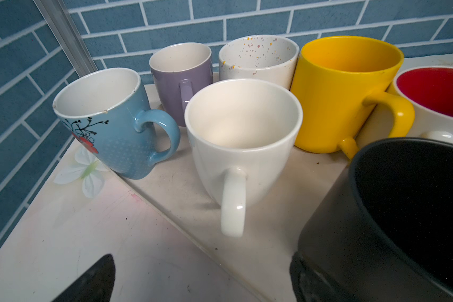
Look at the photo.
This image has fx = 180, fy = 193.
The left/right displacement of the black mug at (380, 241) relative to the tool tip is 2.9 in right.
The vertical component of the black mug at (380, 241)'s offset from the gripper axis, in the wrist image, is 1.0 in up.
